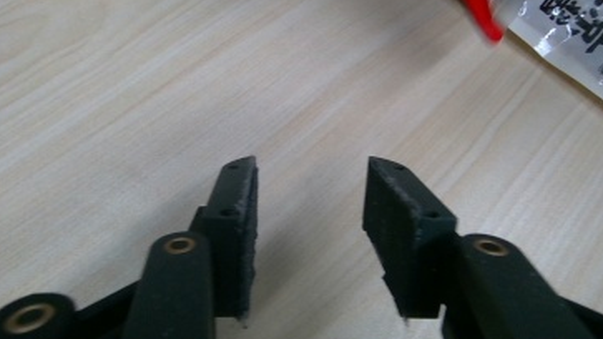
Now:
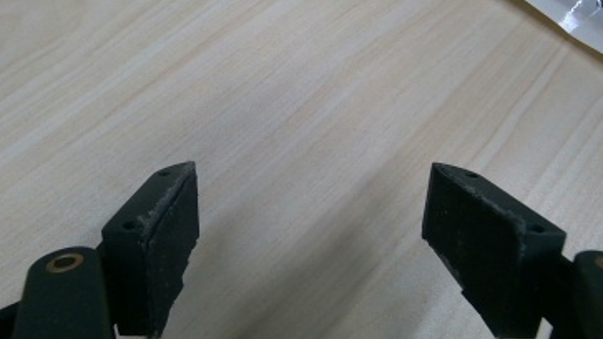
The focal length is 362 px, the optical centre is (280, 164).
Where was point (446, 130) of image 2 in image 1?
[431, 138]
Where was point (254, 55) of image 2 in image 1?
[262, 63]
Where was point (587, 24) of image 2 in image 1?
[558, 49]
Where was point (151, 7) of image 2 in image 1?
[169, 14]
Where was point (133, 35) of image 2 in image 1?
[151, 39]
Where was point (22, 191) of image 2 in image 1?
[47, 177]
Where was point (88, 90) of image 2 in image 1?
[109, 88]
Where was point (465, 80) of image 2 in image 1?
[450, 95]
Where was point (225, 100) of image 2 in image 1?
[234, 102]
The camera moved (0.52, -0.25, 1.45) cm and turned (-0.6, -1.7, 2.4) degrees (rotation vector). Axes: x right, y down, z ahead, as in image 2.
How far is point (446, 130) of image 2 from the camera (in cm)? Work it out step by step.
Match in image 1: (431, 138)
Lens distortion: small
Corrected for the turn = (431, 138) rotated by (0.6, 1.7, -2.4) degrees = (443, 127)
Shift in x = 443 - 446 = -3 px, too small to triangulate
Depth ≈ 14.3 cm
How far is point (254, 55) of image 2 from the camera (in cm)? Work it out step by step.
Match in image 1: (262, 63)
Lens distortion: small
Corrected for the turn = (262, 63) rotated by (0.6, 1.7, -2.4) degrees = (268, 60)
Shift in x = 268 - 254 = 14 px
Pixels from centre = 268 - 280 = -12 px
Depth = (focal length * move right - pixels from centre * move ahead) / shift = (362 * 0.52 - (-12) * 1.45) / 14 = (188.24 - (-17.4)) / 14 = 205.64 / 14 = 14.7 cm
